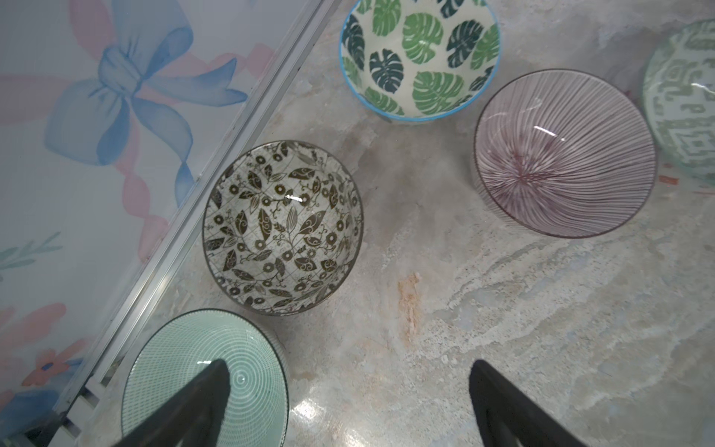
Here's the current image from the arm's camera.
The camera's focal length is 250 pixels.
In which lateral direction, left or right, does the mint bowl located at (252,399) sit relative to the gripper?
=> left
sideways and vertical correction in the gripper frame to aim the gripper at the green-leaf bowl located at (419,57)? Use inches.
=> right 2.6 inches / up 4.6 inches
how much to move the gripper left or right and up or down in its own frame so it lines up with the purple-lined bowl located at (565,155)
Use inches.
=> right 6.8 inches / up 1.9 inches
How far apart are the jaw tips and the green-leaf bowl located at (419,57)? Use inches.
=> around 10.0 inches
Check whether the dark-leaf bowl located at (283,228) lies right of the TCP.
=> no
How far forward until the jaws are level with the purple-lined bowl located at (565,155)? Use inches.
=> around 5.5 inches
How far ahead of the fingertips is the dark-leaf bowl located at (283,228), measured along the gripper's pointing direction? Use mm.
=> around 138 millimeters
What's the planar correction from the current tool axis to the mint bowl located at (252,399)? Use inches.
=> left 3.3 inches / down 5.1 inches
